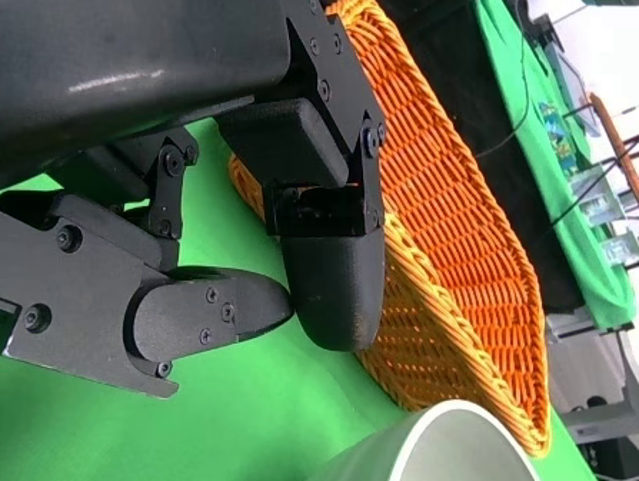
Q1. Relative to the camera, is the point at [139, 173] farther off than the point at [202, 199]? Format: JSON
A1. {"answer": false}

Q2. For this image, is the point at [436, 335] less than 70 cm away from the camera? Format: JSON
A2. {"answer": true}

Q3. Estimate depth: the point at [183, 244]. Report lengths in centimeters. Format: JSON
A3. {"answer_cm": 28.7}

